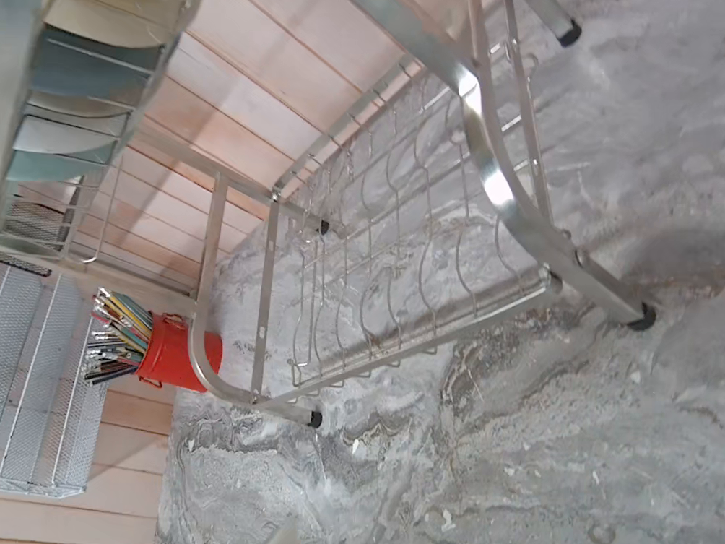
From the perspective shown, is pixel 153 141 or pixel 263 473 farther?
pixel 263 473

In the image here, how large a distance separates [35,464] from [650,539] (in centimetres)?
70.6

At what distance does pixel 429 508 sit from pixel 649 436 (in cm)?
15.9

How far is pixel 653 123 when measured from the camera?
34.5 cm

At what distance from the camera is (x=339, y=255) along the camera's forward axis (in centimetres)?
57.2

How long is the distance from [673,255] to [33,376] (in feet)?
2.470

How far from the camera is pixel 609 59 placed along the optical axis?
1.272ft

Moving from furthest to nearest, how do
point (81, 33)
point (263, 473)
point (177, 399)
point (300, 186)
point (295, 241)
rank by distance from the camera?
1. point (177, 399)
2. point (300, 186)
3. point (295, 241)
4. point (263, 473)
5. point (81, 33)

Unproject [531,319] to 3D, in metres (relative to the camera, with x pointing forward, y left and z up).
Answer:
(0.358, -0.116, -0.034)

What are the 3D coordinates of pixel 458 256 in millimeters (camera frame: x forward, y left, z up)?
(430, -79, 10)

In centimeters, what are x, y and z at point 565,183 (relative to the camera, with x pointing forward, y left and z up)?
(37.8, -14.3, 5.8)

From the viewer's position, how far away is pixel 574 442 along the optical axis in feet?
1.002

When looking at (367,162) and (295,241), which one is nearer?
(367,162)

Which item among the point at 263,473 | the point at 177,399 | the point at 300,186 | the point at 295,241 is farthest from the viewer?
the point at 177,399

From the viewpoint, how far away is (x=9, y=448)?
23.28 inches

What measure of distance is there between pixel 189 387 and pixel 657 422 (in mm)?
623

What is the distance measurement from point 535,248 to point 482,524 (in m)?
0.190

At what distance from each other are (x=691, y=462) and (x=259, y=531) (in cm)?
41.7

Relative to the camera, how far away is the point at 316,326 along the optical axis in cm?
55.4

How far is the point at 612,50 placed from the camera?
389 mm

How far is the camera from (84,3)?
18.1 centimetres

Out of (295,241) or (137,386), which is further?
(137,386)

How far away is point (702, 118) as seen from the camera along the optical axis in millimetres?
323
